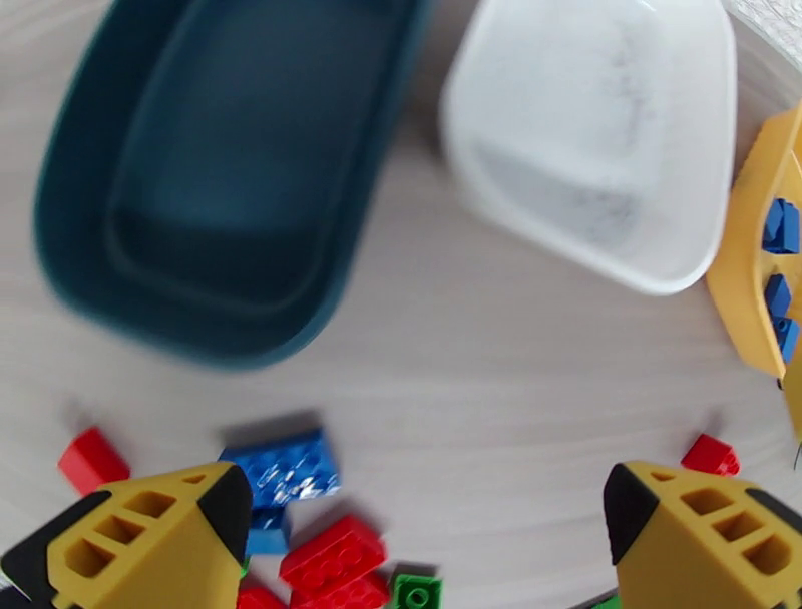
In the camera image, if the gripper moves a little to the left, is it moving away from or toward the small red brick at (93, 458)?
=> Toward
Because of the yellow tray at (737, 291), which side of the frame is the safe lane, left or right?
=> Left
If I poke the right side of the long red brick at (333, 553), as seen in the image, does it move closer to the red square brick at (712, 453)?
=> No
If this photo were rotated 180 degrees, which side would the white tray at (590, 131) be on, left or right?
=> Left
